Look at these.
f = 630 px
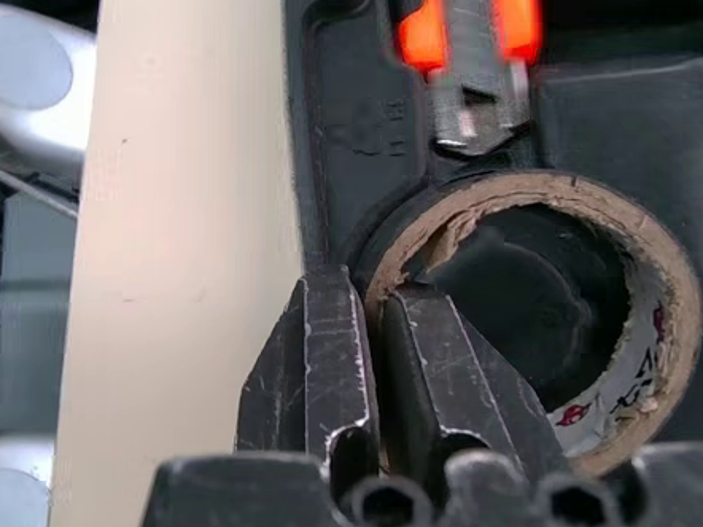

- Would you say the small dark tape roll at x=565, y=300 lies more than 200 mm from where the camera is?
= no
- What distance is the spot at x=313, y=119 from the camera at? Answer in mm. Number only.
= 116
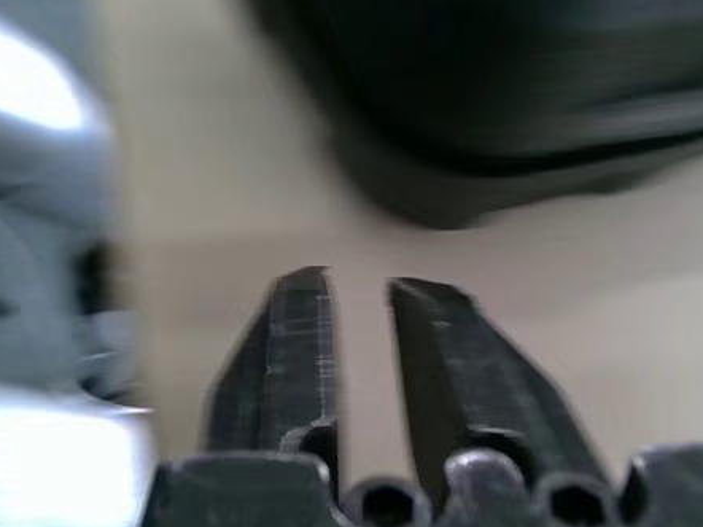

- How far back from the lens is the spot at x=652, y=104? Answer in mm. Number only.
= 138
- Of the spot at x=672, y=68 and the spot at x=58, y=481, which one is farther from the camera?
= spot at x=58, y=481
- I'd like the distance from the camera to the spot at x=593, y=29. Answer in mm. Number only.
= 113
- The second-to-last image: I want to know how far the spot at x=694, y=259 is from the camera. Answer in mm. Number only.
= 106
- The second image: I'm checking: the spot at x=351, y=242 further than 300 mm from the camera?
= no
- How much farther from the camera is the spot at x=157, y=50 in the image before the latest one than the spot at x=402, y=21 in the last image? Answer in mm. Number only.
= 33
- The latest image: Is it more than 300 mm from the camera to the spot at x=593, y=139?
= no
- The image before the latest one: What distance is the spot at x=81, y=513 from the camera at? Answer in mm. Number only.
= 131
